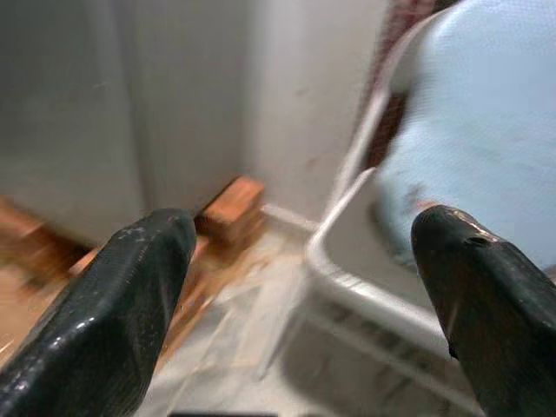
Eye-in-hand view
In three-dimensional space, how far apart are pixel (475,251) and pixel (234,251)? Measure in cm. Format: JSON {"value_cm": 92.5}
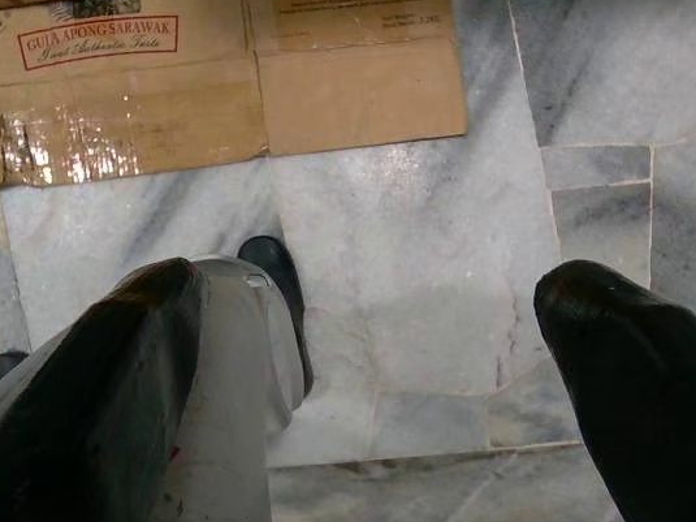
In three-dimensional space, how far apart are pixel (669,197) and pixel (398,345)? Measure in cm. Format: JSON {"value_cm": 36.4}
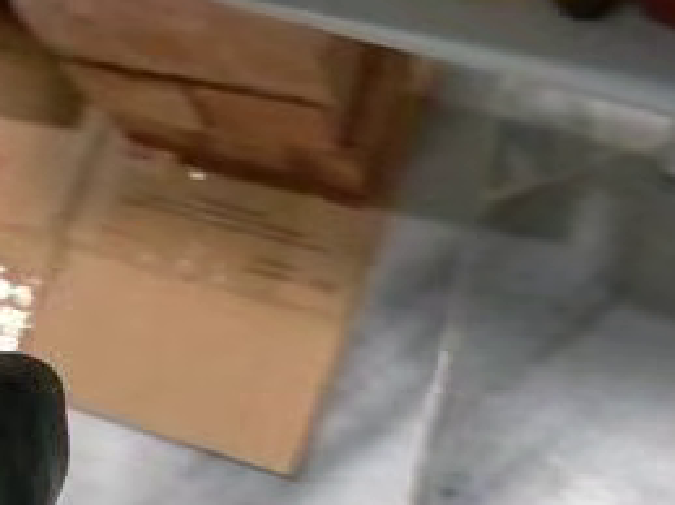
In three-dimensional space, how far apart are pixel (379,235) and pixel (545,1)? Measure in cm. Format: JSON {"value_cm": 31.4}
